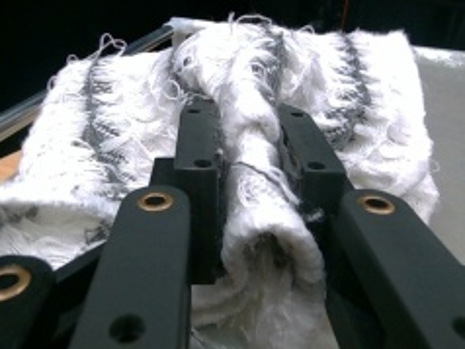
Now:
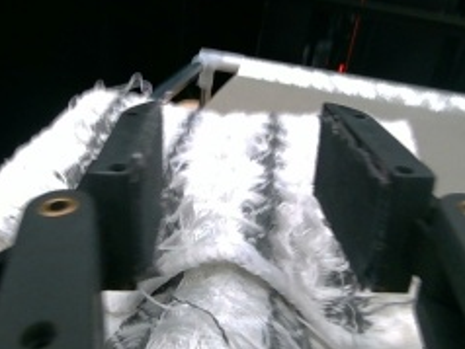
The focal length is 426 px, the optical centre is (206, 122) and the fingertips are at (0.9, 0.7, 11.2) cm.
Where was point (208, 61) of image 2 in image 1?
[178, 26]
